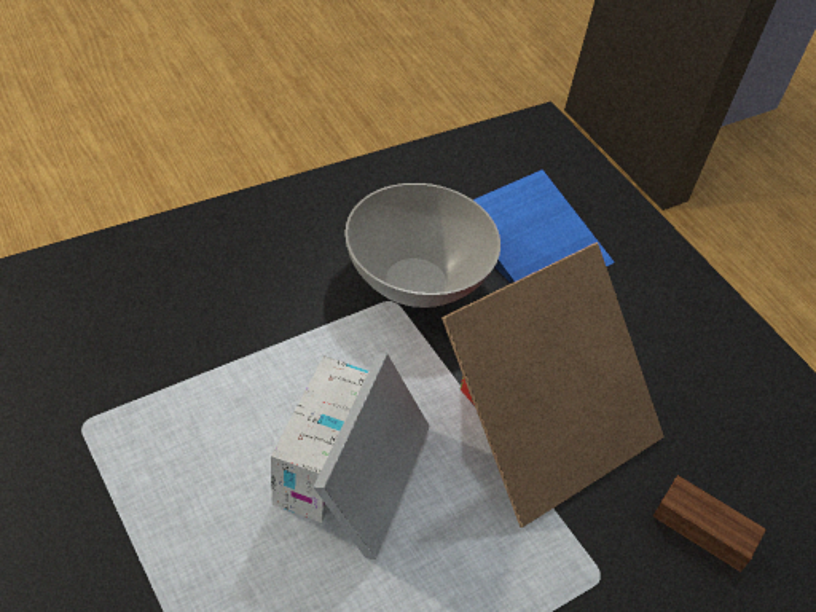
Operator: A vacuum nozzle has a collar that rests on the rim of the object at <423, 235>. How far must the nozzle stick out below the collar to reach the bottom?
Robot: About 6.4cm.
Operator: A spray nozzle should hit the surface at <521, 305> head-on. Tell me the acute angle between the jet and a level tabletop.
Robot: About 47 degrees.
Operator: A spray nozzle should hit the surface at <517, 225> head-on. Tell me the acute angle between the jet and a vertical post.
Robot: About 14 degrees.
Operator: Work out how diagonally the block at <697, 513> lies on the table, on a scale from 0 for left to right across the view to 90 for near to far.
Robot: About 36 degrees.
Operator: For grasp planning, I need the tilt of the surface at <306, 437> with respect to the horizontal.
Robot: About 0 degrees.
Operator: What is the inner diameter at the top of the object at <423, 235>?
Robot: About 14.7cm.
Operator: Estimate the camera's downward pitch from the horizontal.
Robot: About 49 degrees.
